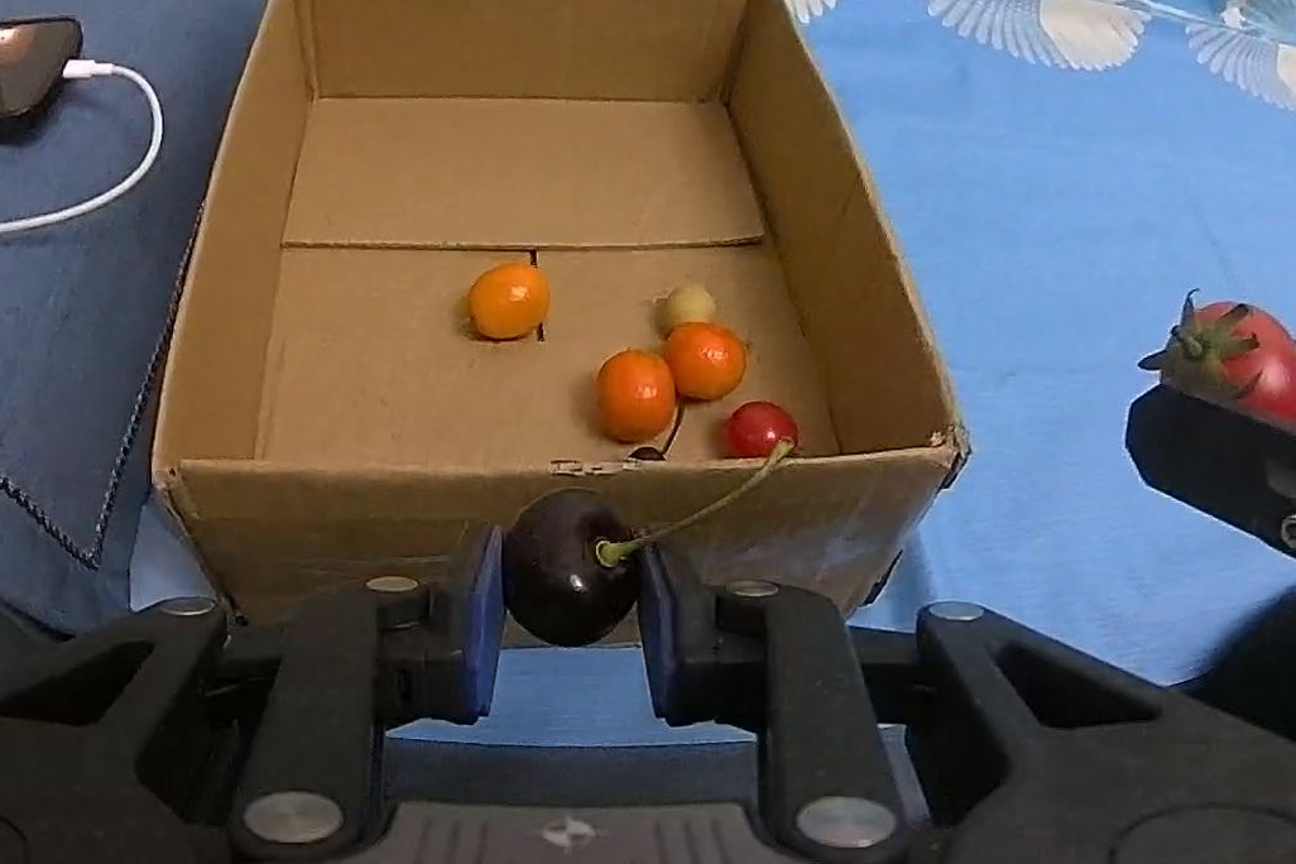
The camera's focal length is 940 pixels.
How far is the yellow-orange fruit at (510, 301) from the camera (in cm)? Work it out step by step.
Physical size: about 3.9 cm
Endpoints: (468, 301), (550, 301)
Size in pixels = 550 - 468 = 82 px
Depth = focal length * physical size / size in pixels = 940 * 3.9 / 82 = 44.7 cm
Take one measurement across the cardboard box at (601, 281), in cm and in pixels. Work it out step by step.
Physical size: about 28.6 cm
Endpoints: (185, 290), (908, 275)
Size in pixels = sqrt((908 - 185)^2 + (290 - 275)^2) = 723 px
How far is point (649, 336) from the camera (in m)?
0.468
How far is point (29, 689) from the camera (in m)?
0.072
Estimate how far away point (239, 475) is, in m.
0.281
